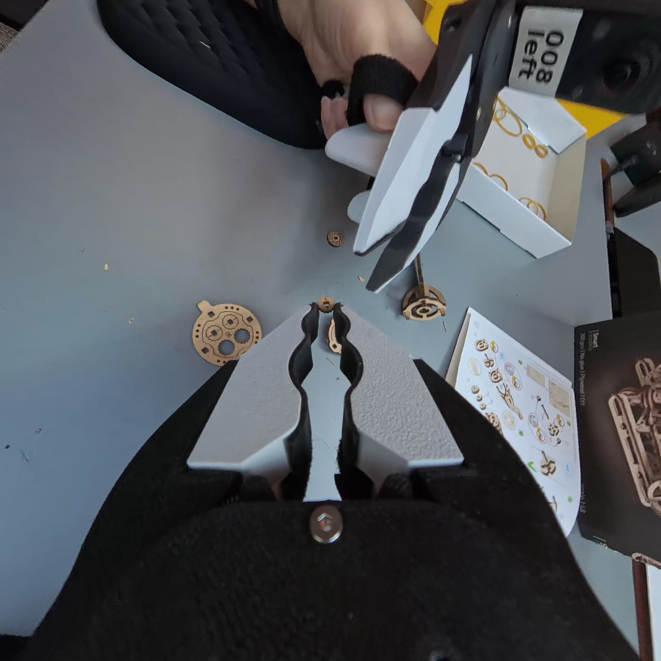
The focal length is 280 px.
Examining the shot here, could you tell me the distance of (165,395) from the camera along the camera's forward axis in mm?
160

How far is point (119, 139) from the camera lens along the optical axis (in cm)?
18.0

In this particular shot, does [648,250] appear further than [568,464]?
Yes

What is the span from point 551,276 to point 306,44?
1.044 feet

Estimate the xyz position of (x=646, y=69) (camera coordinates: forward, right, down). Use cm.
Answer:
(12.9, 14.7, -12.1)

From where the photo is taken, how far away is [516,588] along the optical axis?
4.3 centimetres

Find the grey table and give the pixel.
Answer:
(107, 214)

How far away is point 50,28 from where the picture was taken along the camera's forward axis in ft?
0.589

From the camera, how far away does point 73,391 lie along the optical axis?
0.478ft

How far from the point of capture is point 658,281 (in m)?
0.387

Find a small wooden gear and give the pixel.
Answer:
[325, 304]

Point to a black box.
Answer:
[618, 429]

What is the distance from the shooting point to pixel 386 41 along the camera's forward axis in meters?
0.151

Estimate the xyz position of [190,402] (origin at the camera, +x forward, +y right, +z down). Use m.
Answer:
(0.080, -0.040, 0.021)

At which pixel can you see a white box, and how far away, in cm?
[518,171], 32.6 cm

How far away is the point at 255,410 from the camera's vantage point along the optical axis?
3.04 inches

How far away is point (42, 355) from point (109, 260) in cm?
6.1

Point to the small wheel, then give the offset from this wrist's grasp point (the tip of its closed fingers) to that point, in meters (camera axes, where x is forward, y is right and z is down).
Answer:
(335,238), offset (0.066, 0.006, -0.059)

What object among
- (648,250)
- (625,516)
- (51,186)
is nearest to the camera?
(51,186)

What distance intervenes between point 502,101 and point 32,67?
0.447 meters

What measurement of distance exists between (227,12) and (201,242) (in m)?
0.181

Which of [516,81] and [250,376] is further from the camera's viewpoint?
[516,81]

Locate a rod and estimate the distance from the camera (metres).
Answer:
(419,270), 0.230 metres
